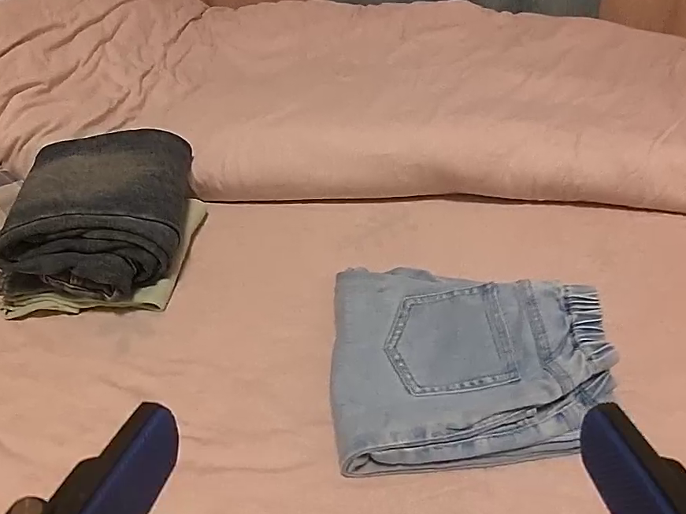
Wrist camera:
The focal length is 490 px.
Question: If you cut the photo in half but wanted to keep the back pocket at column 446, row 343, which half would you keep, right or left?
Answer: right

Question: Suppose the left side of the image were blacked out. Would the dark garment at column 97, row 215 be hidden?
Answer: yes

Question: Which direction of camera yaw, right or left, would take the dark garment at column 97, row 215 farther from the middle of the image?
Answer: right

